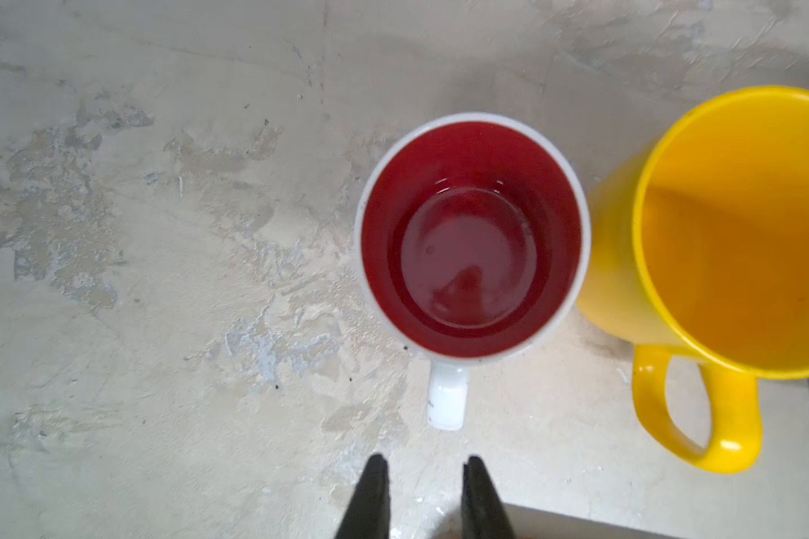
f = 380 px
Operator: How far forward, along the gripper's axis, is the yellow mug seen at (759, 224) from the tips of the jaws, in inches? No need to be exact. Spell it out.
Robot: Three inches
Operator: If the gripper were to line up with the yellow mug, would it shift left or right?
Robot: Right
